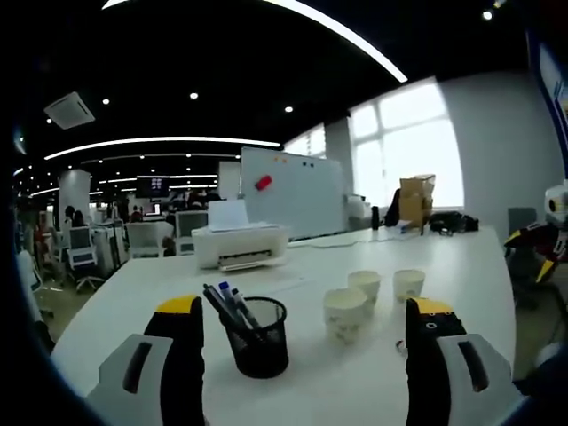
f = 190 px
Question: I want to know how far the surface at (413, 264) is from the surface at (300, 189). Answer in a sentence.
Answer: Going straight from the surface at (413, 264) to the surface at (300, 189) covers 0.93 metres.

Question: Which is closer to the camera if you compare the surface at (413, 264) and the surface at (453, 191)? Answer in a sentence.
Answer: In this photo, of the surface at (413, 264) and the surface at (453, 191), the one closer to the camera is the surface at (413, 264).

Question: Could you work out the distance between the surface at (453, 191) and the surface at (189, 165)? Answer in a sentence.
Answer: The distance from the surface at (453, 191) to the surface at (189, 165) is 6.02 metres.

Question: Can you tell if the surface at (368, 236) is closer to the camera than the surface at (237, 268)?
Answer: no

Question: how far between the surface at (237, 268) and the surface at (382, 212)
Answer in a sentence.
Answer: The direct distance between the surface at (237, 268) and the surface at (382, 212) works out to 2.45 metres.

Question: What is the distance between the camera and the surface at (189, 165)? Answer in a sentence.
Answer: The distance from the camera to the surface at (189, 165) is 4.69 metres.

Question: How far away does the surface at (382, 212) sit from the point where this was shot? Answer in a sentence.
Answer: In this image, the depth of the surface at (382, 212) is roughly 2.60 metres.

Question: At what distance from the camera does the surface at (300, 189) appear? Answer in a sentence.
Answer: The surface at (300, 189) lies at roughly 1.33 metres from the camera.

